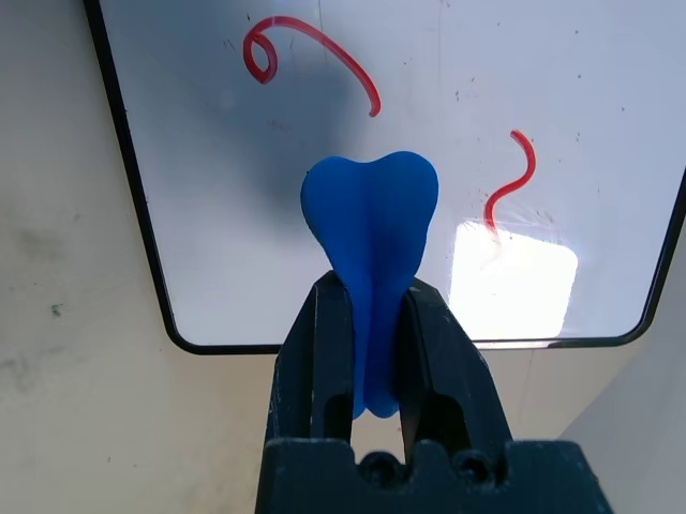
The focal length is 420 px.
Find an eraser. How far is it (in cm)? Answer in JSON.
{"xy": [370, 230], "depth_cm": 10.5}
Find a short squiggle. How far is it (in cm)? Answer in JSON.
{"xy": [528, 168], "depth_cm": 16.6}
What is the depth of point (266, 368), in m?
0.22
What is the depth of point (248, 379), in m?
0.22
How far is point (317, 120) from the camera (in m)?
0.16
